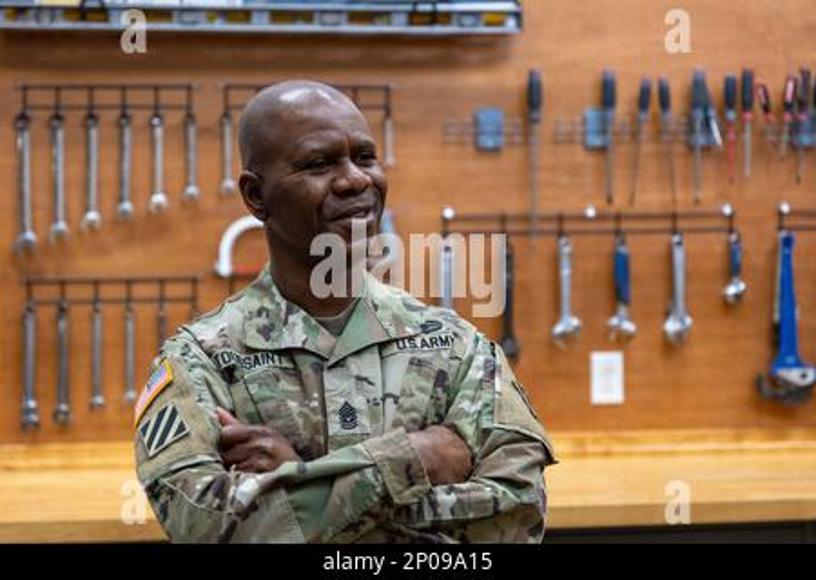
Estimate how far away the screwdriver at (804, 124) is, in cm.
381.8
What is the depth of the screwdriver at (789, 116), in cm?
381.2
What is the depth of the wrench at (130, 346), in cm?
363.3
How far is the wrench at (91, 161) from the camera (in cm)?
361.7
